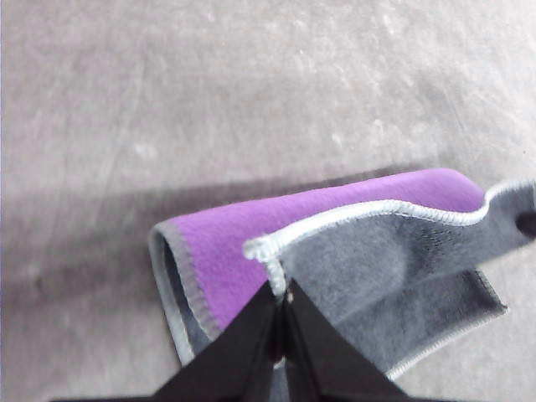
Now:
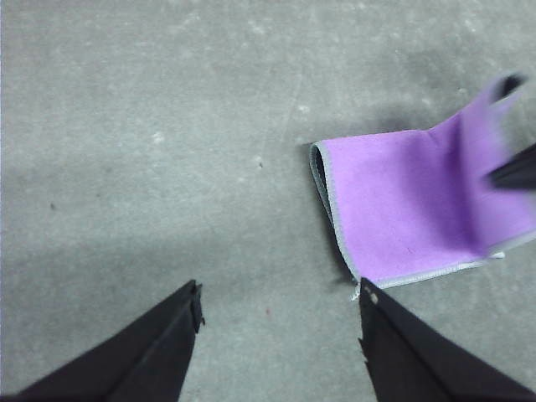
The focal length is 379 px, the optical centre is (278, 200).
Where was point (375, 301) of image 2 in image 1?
on the gripper
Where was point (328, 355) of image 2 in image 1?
out of view
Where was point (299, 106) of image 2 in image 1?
[134, 146]
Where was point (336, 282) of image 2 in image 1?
out of view
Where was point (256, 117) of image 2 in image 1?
[32, 172]
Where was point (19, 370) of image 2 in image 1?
out of view
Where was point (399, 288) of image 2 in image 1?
out of view
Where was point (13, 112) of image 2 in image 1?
out of view
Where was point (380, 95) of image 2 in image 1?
[276, 125]
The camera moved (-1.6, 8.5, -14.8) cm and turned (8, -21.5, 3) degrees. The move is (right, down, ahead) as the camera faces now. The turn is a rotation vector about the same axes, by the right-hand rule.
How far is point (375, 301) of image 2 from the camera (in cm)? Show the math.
Match in image 1: it moves with the camera, so can't triangulate
Estimated depth ~ 11.1 cm
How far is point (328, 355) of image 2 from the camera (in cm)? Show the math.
Match in image 1: out of view, so can't triangulate
Estimated depth ~ 26.5 cm
